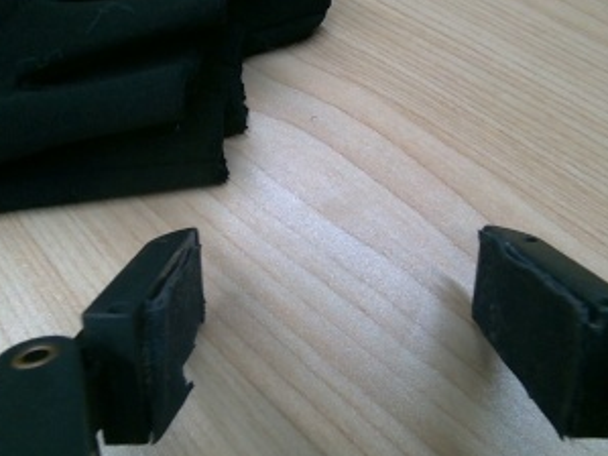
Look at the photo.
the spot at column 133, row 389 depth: 6 centimeters
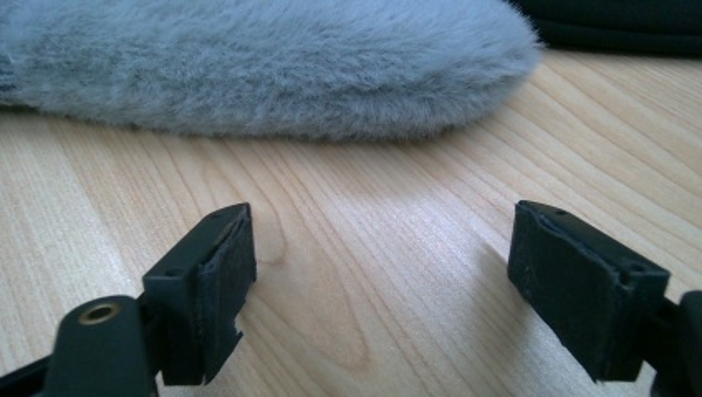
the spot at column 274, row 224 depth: 11 centimeters
